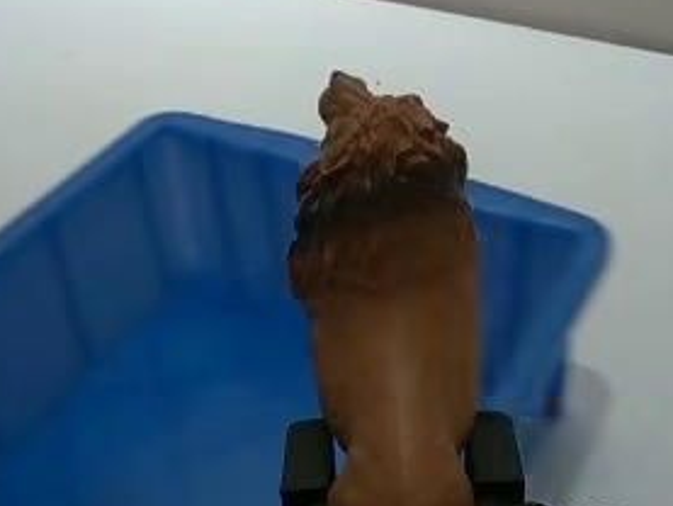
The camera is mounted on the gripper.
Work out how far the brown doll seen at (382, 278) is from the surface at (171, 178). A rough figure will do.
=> 22 cm
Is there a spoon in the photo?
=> No, there is no spoon in view.
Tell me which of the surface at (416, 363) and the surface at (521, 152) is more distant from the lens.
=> the surface at (521, 152)
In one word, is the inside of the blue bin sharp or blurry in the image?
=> Blurry
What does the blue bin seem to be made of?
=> The blue bin seems to be made of plastic.
